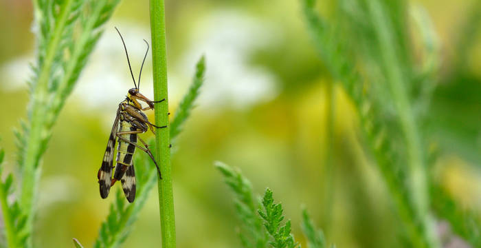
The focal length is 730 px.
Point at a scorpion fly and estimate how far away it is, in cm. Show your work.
Location: (127, 138)
Edge pixels: (105, 197), (145, 40)
Size in the image = √((145 − 105)² + (197 − 40)²) = 162 px
True size ≈ 2.4 cm
Distance = focal length × true size / size in the image = 730 × 2.4 / 162 = 10.8 cm
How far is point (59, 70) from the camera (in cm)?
8.9
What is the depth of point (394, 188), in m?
0.12
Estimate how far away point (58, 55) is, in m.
0.09
